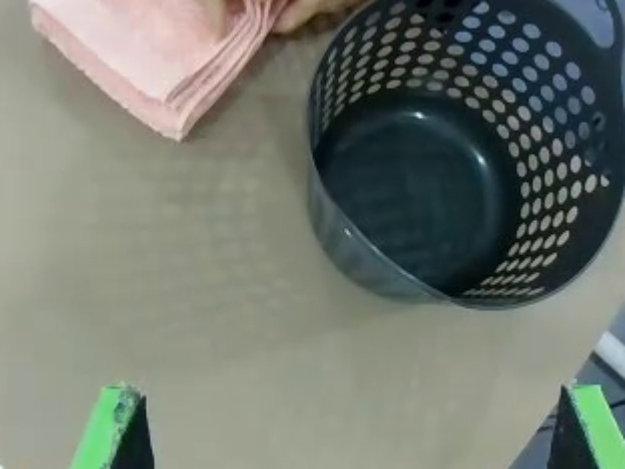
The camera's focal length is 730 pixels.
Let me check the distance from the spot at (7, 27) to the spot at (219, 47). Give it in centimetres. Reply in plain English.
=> Roughly 23.3 cm in a straight line.
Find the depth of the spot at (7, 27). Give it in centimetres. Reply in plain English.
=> Maybe 67.1 cm.
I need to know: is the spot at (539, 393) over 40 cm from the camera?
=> yes
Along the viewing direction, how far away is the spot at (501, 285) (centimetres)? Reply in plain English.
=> Close to 59.9 cm.
